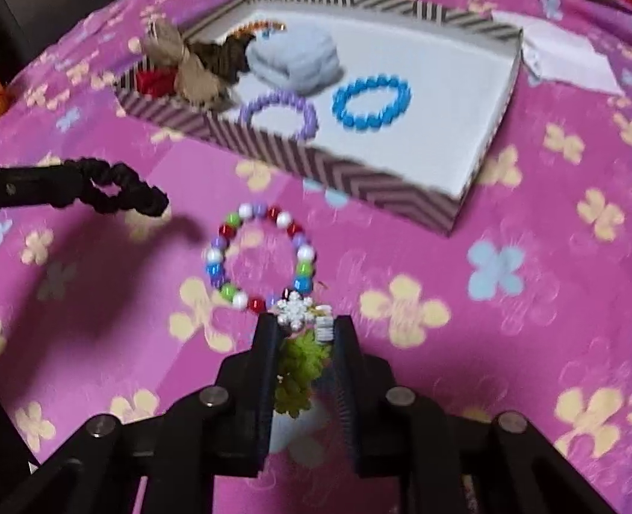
Going by depth from the camera, is pixel (359, 56) the nearer one relative to pixel (380, 159)? Reply YES or NO.
NO
Going by depth from the camera, is pixel (138, 385) the nearer one relative to pixel (324, 49)? Reply YES or NO.
YES
Would you say pixel (510, 240) lies more than 500 millimeters from where the camera is? Reply YES or NO.
NO
Along the optical axis, what's the offset from pixel (521, 253) to pixel (244, 94)?
108 millimeters
In the actual world, pixel (521, 253) is how far from pixel (359, 56)?
229 millimeters
Can you estimate how far pixel (138, 385) is from pixel (380, 159)?
205 millimeters
distance pixel (244, 94) and pixel (510, 240)
244 millimeters
